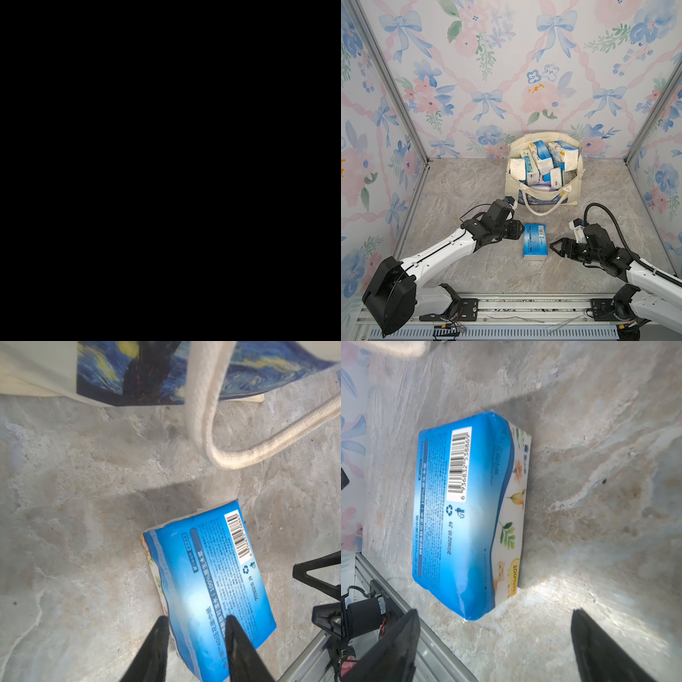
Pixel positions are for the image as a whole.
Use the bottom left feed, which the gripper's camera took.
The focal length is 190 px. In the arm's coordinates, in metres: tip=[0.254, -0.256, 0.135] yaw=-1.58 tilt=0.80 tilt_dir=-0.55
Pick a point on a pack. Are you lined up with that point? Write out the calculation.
Pack: at (209, 577)
Going straight down, the gripper lands at: (144, 586)
Offset right in the picture: about 0.040 m
Offset up in the picture: about 0.013 m
Picture right, in the arm's axes = (cos(yaw), sin(yaw)) = (cos(-1.58), sin(-1.58)) = (-0.009, -1.000)
Picture up, in the arm's axes = (-sin(yaw), cos(yaw)) = (1.000, -0.009)
Move = offset right * picture right + offset up * picture up = 0.040 * (-0.009, -1.000) + 0.013 * (1.000, -0.009) = (0.013, -0.040) m
Goal = tip + move = (0.254, -0.256) + (0.013, -0.040) = (0.267, -0.296) m
Length of the move = sqrt(0.013^2 + (-0.040)^2) = 0.042 m
Lined up (within 0.02 m)? 0.042 >= 0.02, so no
